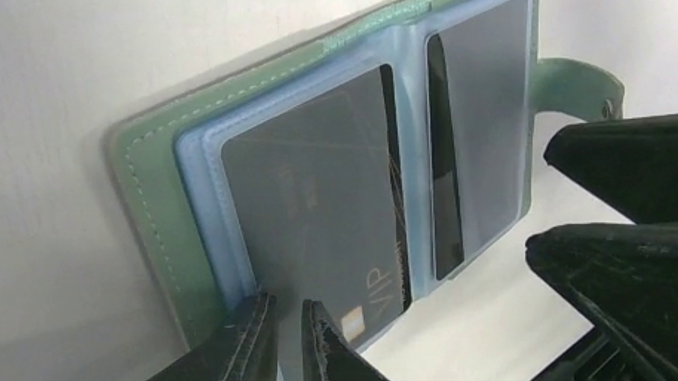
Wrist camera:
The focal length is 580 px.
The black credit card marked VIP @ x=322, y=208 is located 2.7 cm from the end effector's fingertips.
